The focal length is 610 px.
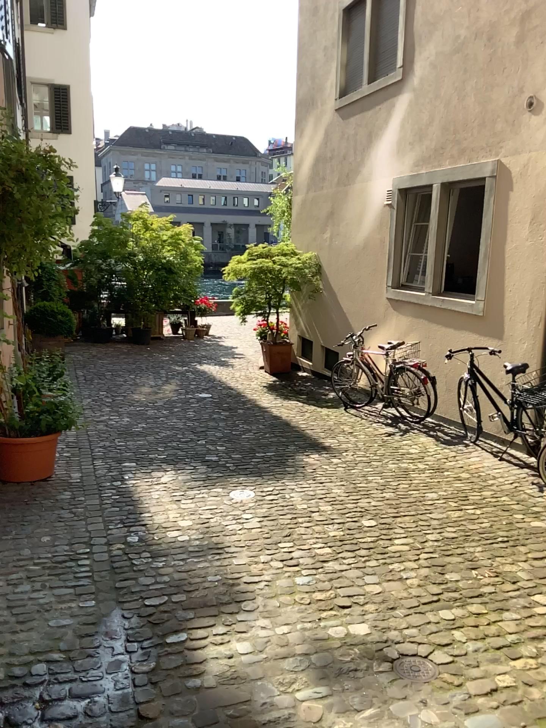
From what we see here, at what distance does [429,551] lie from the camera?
3.61m

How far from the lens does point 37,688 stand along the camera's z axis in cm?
235

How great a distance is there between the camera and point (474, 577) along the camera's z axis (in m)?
3.31

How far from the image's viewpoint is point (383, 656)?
8.56 feet

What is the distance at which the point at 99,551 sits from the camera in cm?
351

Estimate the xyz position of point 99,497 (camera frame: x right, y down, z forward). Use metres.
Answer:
(-1.25, 0.97, 4.33)

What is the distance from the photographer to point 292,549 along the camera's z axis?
3.63m

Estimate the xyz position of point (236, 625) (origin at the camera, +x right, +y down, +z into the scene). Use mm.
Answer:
(-177, 1224, 2812)

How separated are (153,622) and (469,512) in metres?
2.40

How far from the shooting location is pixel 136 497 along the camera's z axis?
14.3 feet

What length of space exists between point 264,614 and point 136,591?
26.8 inches

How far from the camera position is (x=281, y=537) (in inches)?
149

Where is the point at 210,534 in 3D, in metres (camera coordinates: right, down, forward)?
(-0.40, 1.08, 3.80)

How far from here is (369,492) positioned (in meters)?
4.60

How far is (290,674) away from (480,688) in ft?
2.49
